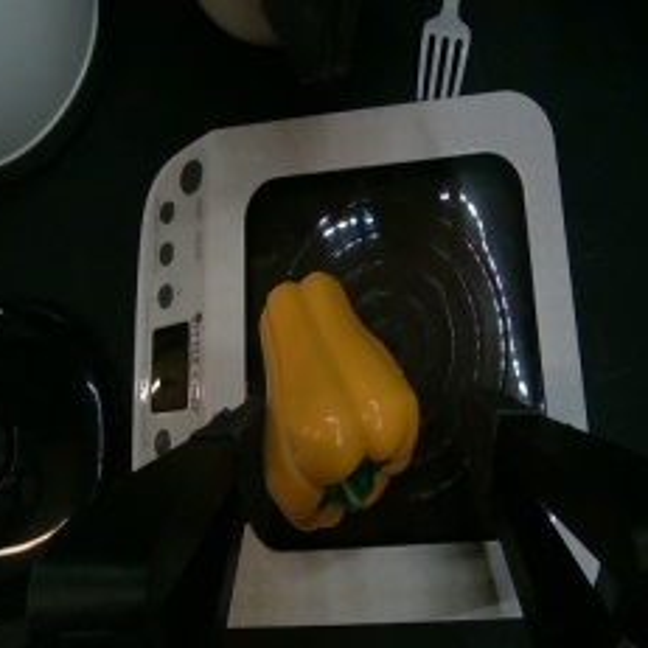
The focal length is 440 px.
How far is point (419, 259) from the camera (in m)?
0.179
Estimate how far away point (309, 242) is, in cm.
18.5
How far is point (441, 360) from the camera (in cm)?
17.3
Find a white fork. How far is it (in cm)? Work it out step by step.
Pixel: (444, 37)
Opposite edges: (421, 48), (465, 53)
Apparent size = √((465 - 421)² + (53 - 48)²) = 44 px
Physical size ≈ 2.4 cm
Depth = focal length × physical size / apparent size = 440 × 2.4 / 44 = 24.0 cm
